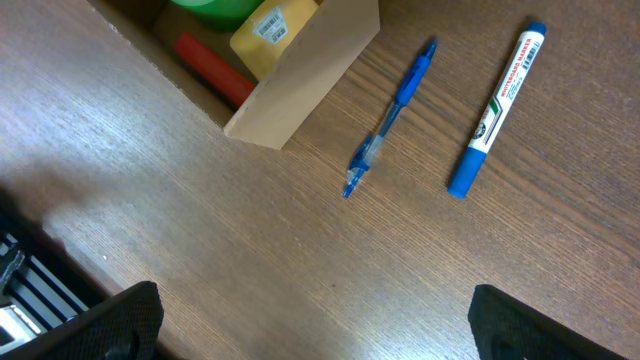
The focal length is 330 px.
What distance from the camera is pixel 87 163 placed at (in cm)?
34.3

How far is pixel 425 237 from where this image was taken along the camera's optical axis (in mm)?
265

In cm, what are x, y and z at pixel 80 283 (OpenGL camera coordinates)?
(-25.1, -11.1, -34.1)

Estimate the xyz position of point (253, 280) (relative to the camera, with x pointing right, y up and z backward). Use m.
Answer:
(-0.059, -0.094, -0.300)

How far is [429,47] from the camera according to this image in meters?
0.259

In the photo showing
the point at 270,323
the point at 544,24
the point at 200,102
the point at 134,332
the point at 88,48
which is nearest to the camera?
the point at 134,332

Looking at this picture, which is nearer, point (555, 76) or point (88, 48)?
point (555, 76)

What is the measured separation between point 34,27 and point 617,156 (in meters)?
0.570

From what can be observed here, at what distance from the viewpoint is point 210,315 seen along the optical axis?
1.019ft

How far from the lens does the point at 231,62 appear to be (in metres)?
0.303

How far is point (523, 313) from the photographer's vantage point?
73 millimetres

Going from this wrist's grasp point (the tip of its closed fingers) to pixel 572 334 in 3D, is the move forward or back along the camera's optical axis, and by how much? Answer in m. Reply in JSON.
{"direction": "back", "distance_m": 0.030}

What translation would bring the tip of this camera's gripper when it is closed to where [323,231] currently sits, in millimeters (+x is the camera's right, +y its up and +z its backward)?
(6, -11, -190)

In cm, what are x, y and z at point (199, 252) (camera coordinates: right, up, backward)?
(-11.4, -7.1, -31.3)

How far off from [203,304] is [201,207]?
9.4cm

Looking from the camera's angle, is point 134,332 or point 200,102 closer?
point 134,332

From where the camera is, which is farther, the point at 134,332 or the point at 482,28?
the point at 482,28

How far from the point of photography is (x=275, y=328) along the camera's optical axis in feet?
0.968

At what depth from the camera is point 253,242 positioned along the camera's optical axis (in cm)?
30.0

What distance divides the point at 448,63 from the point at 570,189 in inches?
5.25

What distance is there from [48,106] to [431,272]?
1.410ft

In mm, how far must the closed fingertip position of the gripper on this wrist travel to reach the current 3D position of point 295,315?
215

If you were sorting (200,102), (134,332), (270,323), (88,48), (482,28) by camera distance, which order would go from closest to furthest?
1. (134,332)
2. (200,102)
3. (482,28)
4. (270,323)
5. (88,48)

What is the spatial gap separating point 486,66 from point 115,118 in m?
0.353

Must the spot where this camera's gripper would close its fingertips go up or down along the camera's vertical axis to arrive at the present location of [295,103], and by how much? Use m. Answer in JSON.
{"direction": "up", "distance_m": 0.091}

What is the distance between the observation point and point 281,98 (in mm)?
217

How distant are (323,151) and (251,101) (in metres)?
0.107
